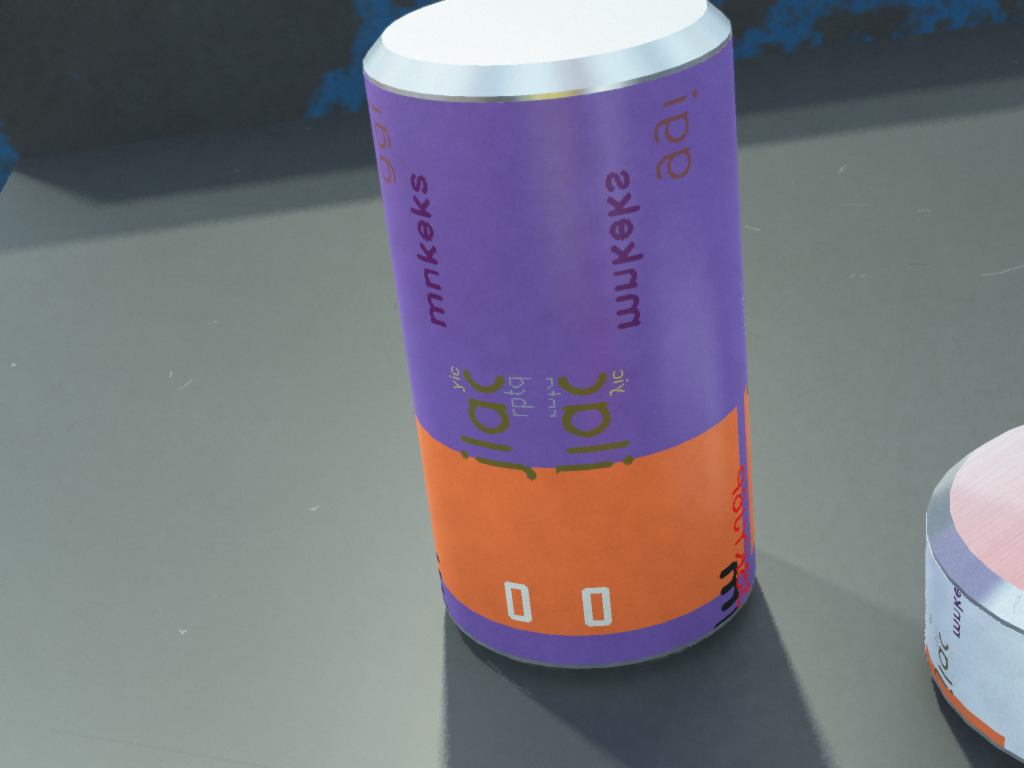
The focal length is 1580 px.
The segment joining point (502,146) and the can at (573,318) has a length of 1.3 inches.
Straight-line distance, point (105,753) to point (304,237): 10.6 inches.
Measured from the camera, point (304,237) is 21.4 inches away.
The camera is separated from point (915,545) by 13.3 inches.
